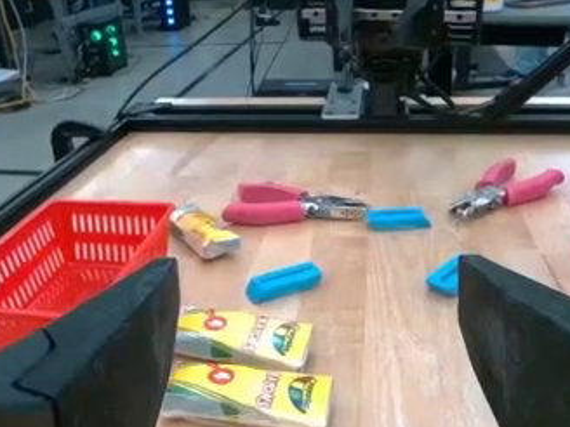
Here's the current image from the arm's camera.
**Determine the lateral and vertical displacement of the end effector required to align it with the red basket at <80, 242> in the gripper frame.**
0.162m to the left / 0.153m down

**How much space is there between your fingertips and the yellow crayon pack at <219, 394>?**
0.220m

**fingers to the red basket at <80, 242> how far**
0.392m

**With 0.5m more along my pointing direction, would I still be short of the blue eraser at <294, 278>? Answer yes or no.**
No

